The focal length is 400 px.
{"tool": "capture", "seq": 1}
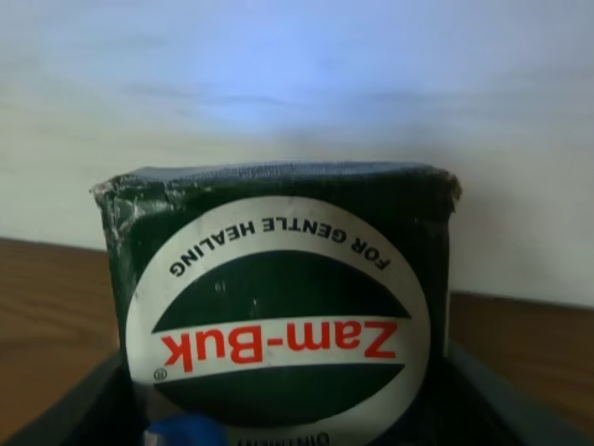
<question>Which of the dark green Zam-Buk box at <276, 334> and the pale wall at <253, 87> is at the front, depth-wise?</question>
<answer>The dark green Zam-Buk box</answer>
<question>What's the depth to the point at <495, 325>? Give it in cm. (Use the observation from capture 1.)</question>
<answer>Approx. 24.1 centimeters</answer>
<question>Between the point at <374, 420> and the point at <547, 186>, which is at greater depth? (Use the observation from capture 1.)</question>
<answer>The point at <547, 186></answer>
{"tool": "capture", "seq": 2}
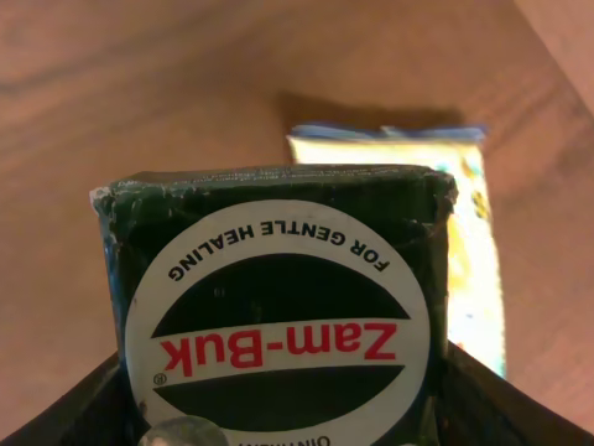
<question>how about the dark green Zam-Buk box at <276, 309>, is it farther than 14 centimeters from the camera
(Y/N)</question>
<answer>N</answer>
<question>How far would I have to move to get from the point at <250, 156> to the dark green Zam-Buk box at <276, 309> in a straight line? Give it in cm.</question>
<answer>Approx. 22.2 centimeters</answer>
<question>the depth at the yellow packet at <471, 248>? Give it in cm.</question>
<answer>Approx. 26.2 centimeters</answer>
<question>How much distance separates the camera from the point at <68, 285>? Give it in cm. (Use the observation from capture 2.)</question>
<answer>Approx. 25.6 centimeters</answer>
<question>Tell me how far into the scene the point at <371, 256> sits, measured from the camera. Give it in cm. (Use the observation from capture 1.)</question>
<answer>Approx. 7.0 centimeters</answer>
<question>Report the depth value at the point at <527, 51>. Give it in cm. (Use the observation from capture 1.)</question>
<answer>Approx. 13.7 centimeters</answer>
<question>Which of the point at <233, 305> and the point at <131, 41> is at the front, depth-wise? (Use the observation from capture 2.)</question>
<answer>The point at <233, 305></answer>
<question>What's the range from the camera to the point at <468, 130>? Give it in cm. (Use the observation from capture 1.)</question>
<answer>Approx. 16.4 centimeters</answer>
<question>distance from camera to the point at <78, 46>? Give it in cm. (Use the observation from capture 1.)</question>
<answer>Approx. 16.6 centimeters</answer>
